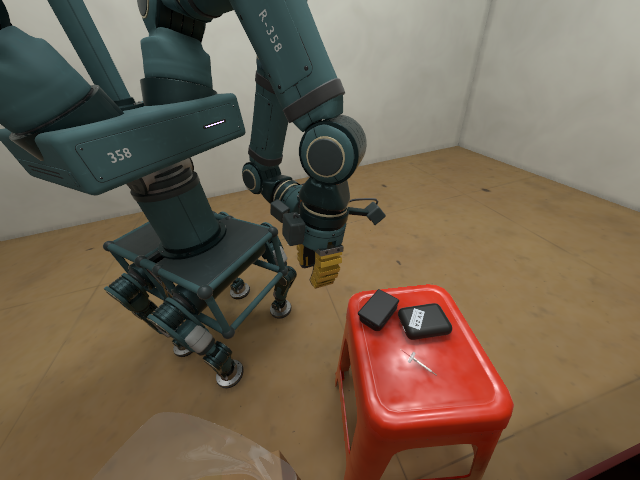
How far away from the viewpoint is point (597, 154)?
1.527 metres

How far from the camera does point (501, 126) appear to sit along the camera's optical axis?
6.786ft

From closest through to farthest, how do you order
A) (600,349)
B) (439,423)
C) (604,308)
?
(439,423)
(600,349)
(604,308)

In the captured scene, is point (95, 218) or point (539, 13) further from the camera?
point (95, 218)

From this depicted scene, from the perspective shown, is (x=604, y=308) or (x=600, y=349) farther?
(x=604, y=308)

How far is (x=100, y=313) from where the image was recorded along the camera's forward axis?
1.216 metres

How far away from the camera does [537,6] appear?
1.635 m

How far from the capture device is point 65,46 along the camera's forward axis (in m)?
1.441

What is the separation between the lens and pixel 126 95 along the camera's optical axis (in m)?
0.531

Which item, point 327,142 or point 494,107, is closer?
point 327,142

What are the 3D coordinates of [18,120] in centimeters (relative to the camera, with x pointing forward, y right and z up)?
(37.2, -45.8, 18.1)

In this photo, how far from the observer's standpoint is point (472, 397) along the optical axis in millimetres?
384

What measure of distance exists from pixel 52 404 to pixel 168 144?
3.640 feet

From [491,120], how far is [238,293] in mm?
2490

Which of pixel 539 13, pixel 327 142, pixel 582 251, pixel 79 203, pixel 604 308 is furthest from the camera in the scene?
pixel 79 203

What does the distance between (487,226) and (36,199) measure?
313.8 centimetres

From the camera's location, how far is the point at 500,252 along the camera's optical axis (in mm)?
1269

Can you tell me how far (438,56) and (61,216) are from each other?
3.307 meters

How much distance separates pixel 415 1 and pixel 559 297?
213.2cm

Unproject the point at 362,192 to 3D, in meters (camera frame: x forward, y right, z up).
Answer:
(1.952, 0.339, 0.379)

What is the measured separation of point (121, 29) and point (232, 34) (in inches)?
25.01

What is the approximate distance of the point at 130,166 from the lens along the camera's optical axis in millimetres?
442

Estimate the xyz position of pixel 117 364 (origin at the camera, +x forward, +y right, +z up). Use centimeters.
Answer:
(98.9, -81.8, -50.3)
